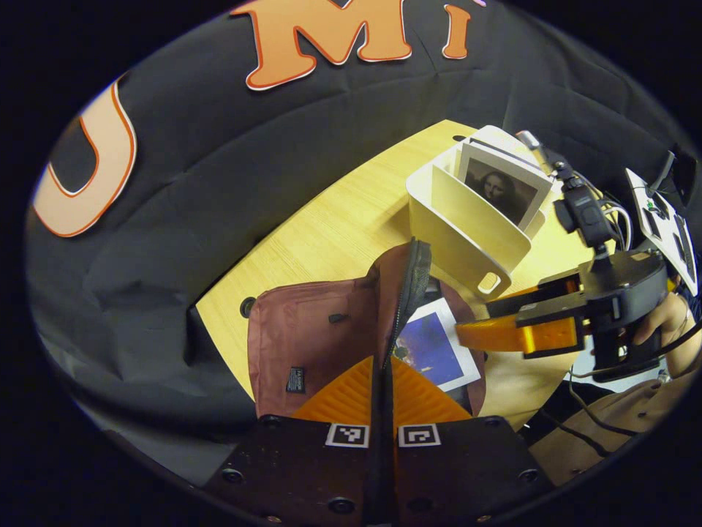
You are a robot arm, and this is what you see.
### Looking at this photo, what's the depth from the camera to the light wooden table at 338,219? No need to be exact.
About 58 cm.

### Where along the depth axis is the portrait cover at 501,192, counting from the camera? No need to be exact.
About 33 cm.

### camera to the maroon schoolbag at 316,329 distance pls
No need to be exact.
About 37 cm.

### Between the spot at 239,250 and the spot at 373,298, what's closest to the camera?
The spot at 373,298.

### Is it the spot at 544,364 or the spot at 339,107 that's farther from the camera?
The spot at 339,107.

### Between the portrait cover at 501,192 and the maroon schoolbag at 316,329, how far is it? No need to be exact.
About 42 cm.

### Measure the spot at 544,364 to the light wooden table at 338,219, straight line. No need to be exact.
About 61 cm.

